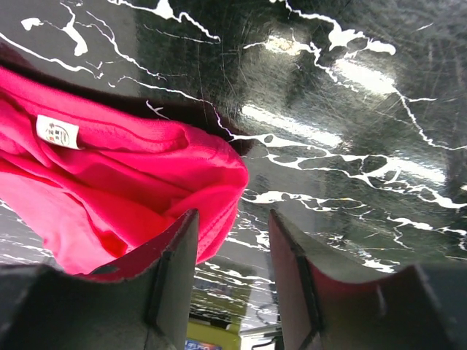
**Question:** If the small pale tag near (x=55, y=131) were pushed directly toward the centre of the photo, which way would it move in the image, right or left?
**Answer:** right

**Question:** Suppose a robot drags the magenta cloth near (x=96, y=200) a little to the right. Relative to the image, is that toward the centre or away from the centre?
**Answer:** toward the centre

